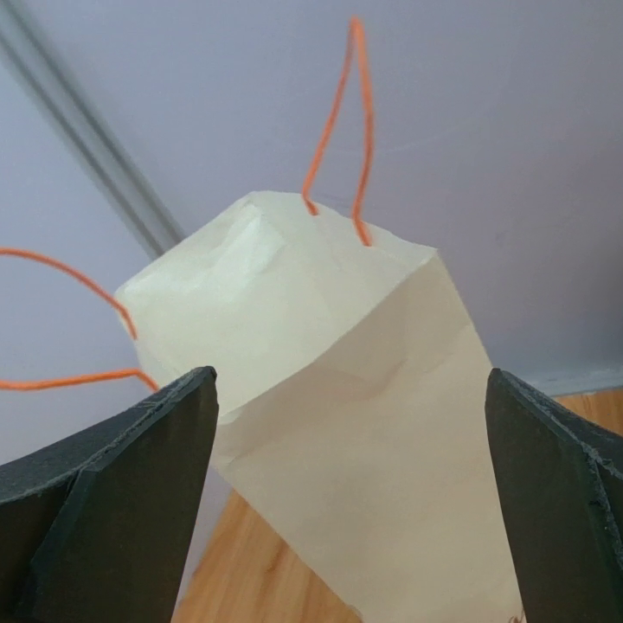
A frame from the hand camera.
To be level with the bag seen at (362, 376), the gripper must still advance thirty-six millimetres.
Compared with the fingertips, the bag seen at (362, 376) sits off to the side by four millimetres right.
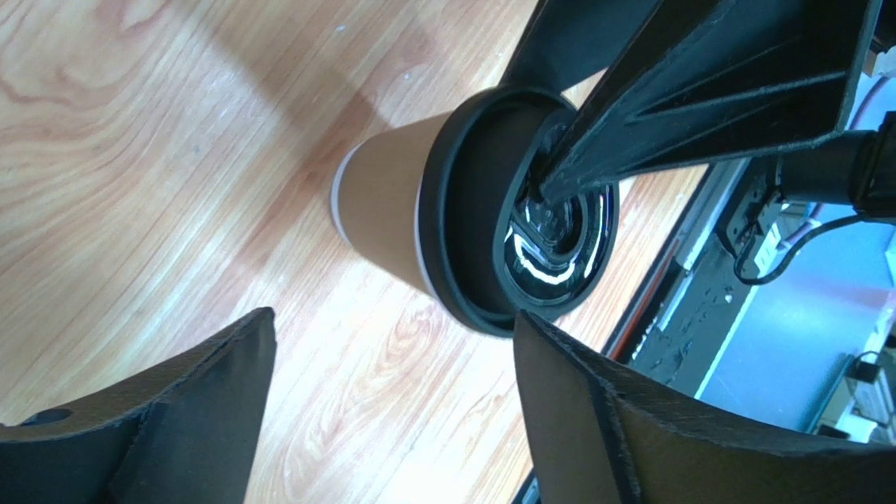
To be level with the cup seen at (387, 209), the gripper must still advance fifty-two millimetres.
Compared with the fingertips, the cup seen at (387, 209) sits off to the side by three millimetres left.
